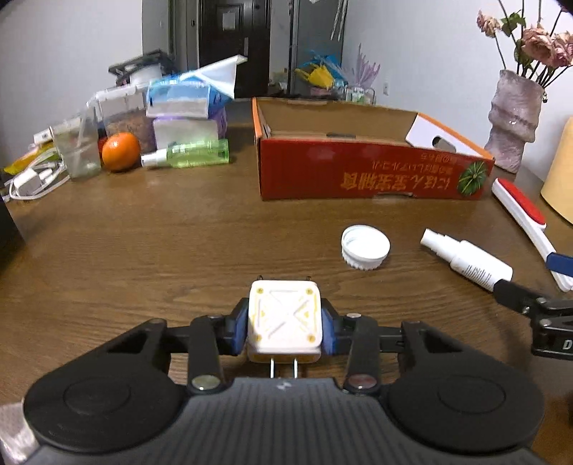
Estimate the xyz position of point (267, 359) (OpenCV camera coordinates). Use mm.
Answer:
(-9, 61, 125)

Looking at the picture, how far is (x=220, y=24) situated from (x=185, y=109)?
14.623 ft

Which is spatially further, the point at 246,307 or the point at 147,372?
the point at 246,307

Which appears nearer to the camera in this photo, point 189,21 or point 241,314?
point 241,314

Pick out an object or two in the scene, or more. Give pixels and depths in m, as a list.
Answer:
- green spray bottle [189, 153]: 0.339 m
- plastic cup [77, 150]: 0.314 m
- white cube-shaped plug adapter [284, 318]: 0.129 m

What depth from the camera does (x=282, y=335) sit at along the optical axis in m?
0.122

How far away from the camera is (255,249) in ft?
0.747

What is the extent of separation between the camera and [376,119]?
453 millimetres

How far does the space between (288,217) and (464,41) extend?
1.232m

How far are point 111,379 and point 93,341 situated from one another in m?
0.137

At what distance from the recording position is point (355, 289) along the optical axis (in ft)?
0.646

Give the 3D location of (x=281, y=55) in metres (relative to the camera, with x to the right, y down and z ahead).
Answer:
(-0.068, -3.026, 3.682)

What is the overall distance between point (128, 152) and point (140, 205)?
0.123 meters

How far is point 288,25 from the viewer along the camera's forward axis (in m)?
3.329

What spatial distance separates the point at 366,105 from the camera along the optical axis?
0.434 m

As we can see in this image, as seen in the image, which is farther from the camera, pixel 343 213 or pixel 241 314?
pixel 343 213

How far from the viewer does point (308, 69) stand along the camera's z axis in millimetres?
2274

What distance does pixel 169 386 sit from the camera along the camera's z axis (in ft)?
0.179
